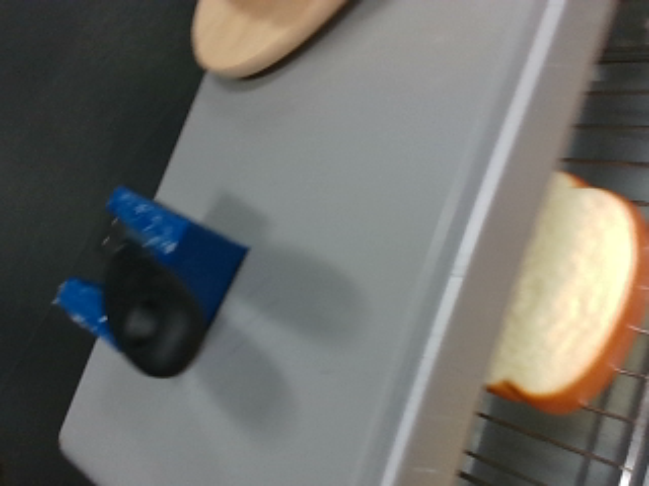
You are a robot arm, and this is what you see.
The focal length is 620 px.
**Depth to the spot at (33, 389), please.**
0.509 m

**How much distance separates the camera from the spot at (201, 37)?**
0.303 m

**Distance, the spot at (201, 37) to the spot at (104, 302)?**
0.165 m

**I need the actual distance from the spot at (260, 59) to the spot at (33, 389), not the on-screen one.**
0.379 m

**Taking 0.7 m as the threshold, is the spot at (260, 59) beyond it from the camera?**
no

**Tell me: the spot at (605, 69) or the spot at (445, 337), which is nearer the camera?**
the spot at (445, 337)

